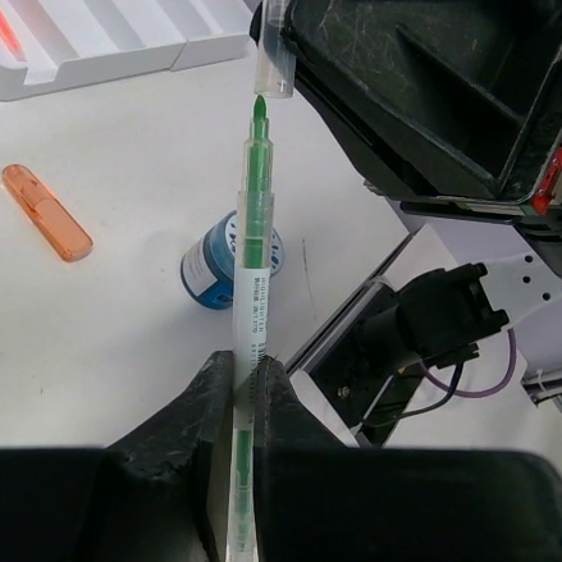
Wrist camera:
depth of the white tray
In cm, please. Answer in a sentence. Judging by eye, the white tray is 49.4 cm from the camera.
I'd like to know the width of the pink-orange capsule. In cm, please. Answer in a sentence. The width of the pink-orange capsule is 2.6 cm.
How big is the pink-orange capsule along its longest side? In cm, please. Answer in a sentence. The physical length of the pink-orange capsule comes to roughly 8.7 cm.
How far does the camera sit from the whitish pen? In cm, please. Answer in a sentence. From the lens, the whitish pen is about 13.2 cm away.
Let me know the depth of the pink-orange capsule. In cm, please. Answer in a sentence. The estimated depth of the pink-orange capsule from the camera is 37.5 cm.
